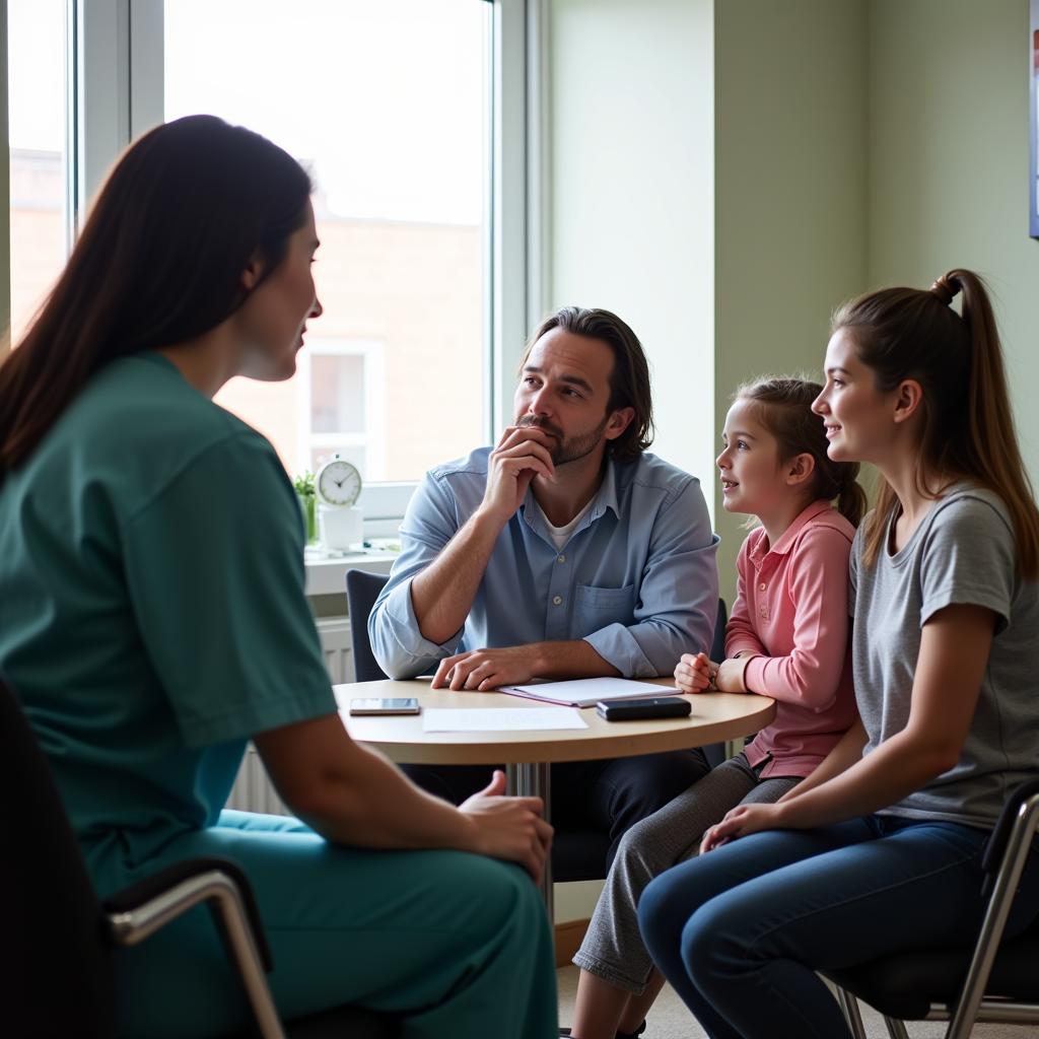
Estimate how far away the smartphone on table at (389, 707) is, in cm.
186.4
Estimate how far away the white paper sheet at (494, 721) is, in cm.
175.9
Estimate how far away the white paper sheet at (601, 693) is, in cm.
199.2
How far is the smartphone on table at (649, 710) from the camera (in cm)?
178.5
